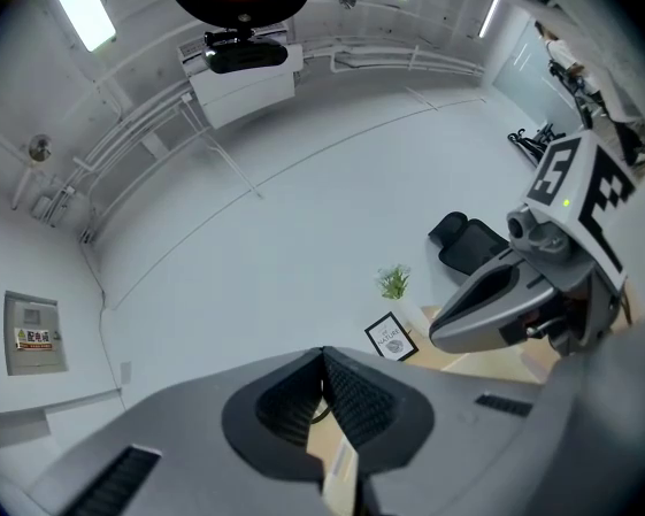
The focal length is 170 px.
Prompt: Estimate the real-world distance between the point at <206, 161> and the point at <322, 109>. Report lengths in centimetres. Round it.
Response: Best guess: 125 cm.

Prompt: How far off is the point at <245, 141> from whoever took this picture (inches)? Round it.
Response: Estimated at 52 in.

